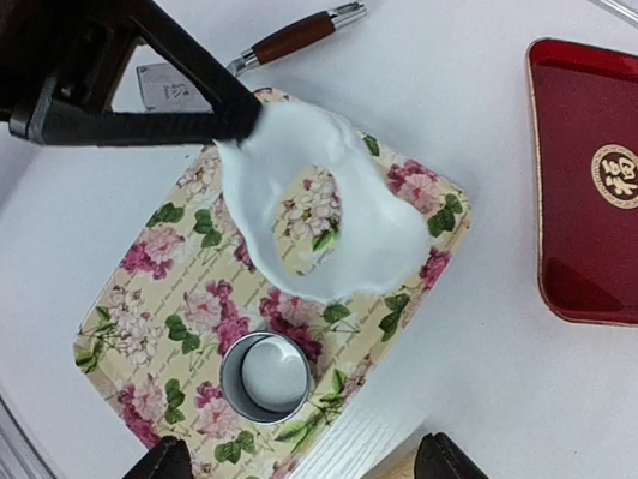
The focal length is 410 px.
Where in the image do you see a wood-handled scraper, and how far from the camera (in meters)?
(292,36), 0.343 meters

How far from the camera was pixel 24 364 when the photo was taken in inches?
13.17

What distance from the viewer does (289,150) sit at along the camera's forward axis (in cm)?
15.8

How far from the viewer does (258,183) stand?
0.15m

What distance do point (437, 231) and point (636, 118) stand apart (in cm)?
21.8

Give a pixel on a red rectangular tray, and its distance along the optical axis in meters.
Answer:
[617,258], 0.256 meters

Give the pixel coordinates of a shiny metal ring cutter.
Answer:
(234, 400)

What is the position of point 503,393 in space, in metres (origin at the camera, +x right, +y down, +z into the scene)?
(0.127, 0.105, 0.253)

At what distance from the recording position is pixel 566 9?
0.32m

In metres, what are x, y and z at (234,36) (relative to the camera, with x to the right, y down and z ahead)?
(-0.086, -0.209, 0.385)

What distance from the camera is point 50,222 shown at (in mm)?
371

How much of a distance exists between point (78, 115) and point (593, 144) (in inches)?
13.63

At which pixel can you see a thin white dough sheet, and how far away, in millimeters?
[369, 228], 182 millimeters

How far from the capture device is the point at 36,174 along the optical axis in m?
0.40

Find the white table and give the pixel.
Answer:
[471,30]

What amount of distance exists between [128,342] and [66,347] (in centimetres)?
8.0

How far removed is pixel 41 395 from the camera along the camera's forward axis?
0.32 m

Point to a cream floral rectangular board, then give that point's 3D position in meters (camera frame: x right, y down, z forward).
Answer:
(136, 318), at (-0.152, 0.066, 0.318)

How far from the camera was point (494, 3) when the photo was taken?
33.8cm

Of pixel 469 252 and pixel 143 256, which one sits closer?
pixel 469 252

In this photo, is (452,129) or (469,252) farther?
(452,129)

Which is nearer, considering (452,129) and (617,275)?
(617,275)

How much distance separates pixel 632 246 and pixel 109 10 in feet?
1.15
